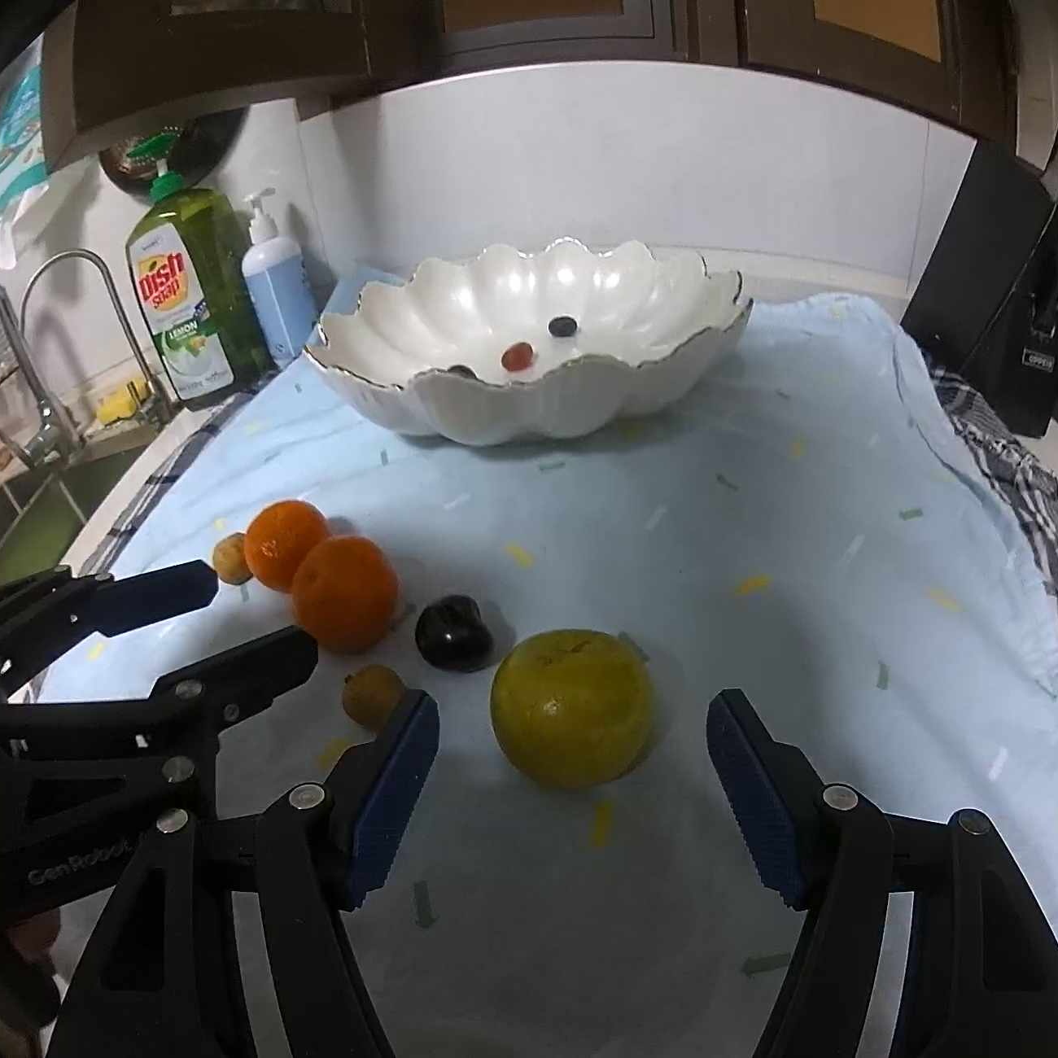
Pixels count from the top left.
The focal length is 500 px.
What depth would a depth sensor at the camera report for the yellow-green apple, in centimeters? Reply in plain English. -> Close to 12.7 cm.
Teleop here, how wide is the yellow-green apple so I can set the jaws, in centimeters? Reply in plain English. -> About 4.6 cm, judging by the image.
